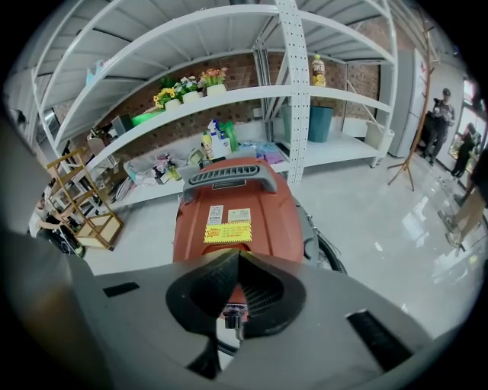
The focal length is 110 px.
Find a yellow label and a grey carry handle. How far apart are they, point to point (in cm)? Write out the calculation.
Yellow label: pixel (238, 231), depth ≈ 13.6 cm
Grey carry handle: pixel (223, 177), depth ≈ 15.2 cm
Difference across the image ≈ 7.2 cm
Depth difference = 15.2 − 13.6 = 1.6 cm
Total distance = √(difference across the image² + depth difference²) = √(7.2² + 1.6²) = 7.4 cm
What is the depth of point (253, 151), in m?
0.37
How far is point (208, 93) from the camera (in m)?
0.56
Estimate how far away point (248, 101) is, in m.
0.92
